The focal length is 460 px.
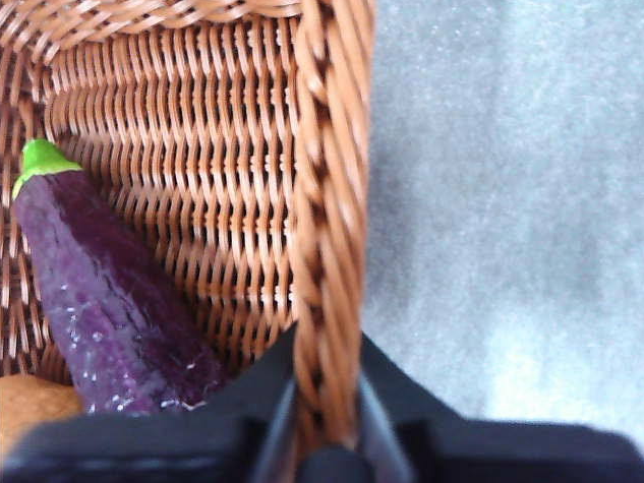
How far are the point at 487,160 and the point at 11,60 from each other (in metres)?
0.193

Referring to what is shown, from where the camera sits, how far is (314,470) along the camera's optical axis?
3.15 inches

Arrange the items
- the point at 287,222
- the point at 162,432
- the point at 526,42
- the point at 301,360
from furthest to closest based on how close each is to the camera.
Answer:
the point at 287,222 > the point at 526,42 > the point at 301,360 > the point at 162,432

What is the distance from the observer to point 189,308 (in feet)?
0.541

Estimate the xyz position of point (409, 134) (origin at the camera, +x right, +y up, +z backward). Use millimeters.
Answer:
(27, 34, -143)

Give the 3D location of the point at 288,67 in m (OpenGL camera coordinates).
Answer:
(-0.011, 0.058, -0.152)

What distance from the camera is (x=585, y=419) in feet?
0.436

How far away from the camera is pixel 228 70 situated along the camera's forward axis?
161 millimetres

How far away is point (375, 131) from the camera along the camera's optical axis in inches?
5.80

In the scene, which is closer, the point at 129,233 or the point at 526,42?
the point at 526,42

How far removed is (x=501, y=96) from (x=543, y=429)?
0.338 feet

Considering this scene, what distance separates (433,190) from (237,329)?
8.1 cm

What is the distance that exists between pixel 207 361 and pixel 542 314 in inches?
4.00

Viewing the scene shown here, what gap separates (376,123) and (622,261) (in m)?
0.081

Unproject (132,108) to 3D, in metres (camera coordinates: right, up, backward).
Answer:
(-0.072, 0.050, -0.175)

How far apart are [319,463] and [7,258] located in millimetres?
183

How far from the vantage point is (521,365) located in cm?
13.8

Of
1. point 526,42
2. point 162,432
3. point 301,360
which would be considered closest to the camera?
point 162,432

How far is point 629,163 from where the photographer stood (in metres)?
0.123

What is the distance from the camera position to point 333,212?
0.298 feet

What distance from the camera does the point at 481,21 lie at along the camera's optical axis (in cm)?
13.3

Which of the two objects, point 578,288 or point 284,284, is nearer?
point 578,288

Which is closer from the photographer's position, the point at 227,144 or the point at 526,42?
the point at 526,42
